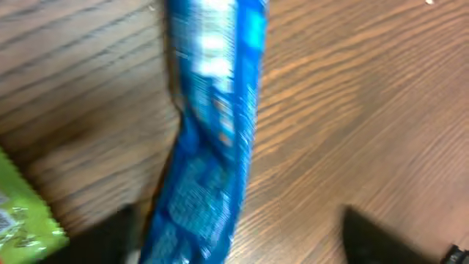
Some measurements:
In this image, the green snack bag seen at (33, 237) sits on the gripper's left.
The gripper's remaining advance to be level with the blue packet is 0.055m.
Lining the jaws up with the blue packet requires a translation of 0.008m left and 0.068m up.
